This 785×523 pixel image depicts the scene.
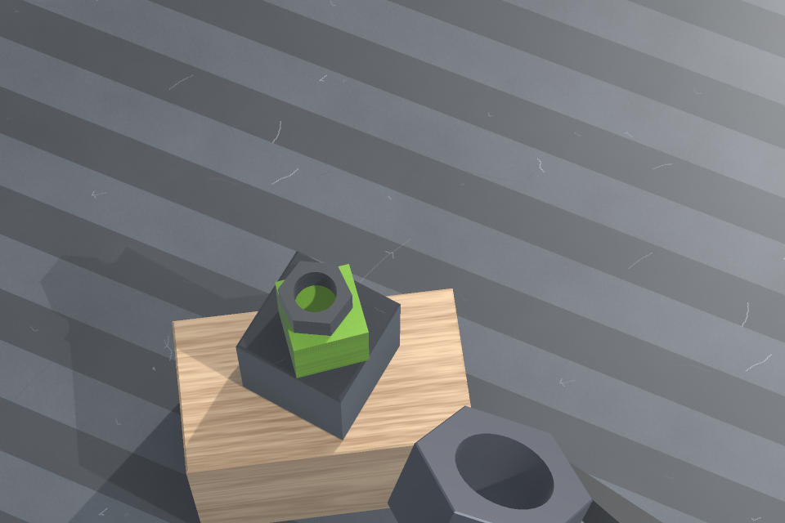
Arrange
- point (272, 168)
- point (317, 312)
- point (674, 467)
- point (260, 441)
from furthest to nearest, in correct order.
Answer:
point (272, 168), point (674, 467), point (260, 441), point (317, 312)

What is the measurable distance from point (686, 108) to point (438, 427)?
40.9cm

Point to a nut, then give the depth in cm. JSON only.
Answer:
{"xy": [490, 469], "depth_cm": 40.7}

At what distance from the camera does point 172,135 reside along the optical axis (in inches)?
30.56

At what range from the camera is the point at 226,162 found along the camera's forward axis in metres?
0.772

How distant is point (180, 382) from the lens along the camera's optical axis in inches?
26.10

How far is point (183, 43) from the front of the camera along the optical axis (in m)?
0.792

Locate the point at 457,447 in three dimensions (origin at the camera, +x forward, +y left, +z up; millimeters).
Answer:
(394, -13, -36)

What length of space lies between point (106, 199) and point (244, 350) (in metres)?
0.159

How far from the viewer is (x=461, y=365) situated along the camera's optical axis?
666 mm

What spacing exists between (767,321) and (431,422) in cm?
15.7

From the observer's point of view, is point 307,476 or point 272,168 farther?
point 272,168

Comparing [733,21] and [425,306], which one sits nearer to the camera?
[425,306]

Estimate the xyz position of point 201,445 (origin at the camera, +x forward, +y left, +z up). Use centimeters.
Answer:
(65.4, 6.2, -6.0)

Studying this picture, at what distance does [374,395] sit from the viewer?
0.661 meters

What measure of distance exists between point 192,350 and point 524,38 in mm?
209

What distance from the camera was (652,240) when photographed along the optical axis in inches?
29.89

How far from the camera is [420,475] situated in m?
0.389
